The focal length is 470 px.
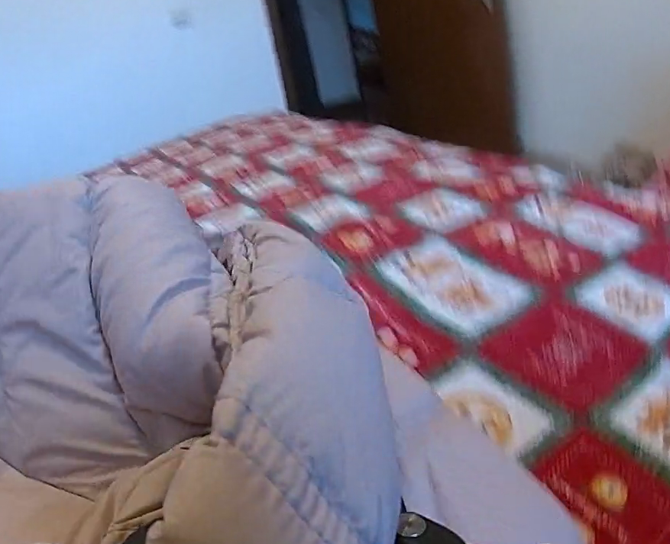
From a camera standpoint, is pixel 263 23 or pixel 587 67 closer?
pixel 587 67

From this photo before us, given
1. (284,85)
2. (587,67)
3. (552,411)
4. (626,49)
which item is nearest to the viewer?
(552,411)

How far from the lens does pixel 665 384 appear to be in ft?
0.783

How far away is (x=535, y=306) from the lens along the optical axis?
33.6 centimetres

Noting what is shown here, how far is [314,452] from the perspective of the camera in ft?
0.230

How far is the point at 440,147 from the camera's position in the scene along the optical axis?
0.744m

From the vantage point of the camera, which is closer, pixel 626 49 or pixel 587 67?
pixel 626 49

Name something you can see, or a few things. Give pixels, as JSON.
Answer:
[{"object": "puffy jacket", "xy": [101, 336]}]

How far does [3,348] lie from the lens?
0.644 feet

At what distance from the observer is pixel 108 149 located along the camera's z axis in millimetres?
1933

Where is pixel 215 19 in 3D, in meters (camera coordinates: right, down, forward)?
(-0.551, -1.249, 2.015)

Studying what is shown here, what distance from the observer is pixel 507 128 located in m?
2.189

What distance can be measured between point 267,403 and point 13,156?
86.76 inches

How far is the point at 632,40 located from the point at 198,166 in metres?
1.748

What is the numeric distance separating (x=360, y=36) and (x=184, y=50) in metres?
2.584

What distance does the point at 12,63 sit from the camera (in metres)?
1.557

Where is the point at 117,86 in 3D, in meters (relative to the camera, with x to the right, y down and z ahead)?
(-0.967, -0.872, 1.872)

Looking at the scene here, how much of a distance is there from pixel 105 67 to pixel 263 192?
1682 millimetres
